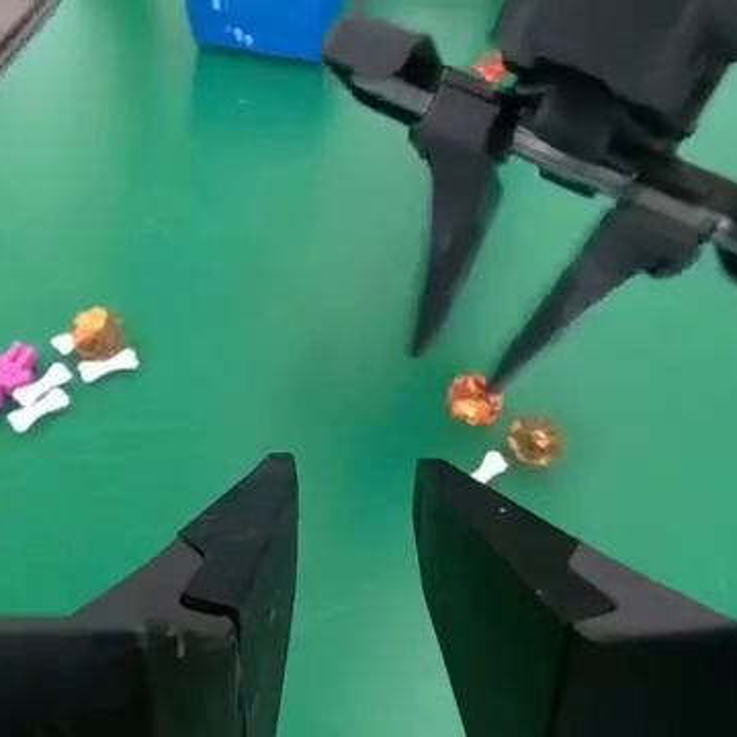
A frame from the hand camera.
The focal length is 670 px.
Q: Could you tell me how far to the left or right the small orange trinkets near <469, 402> is from the fingers? Answer in cm. Tell me briefly.
A: Something like 6.7 cm right.
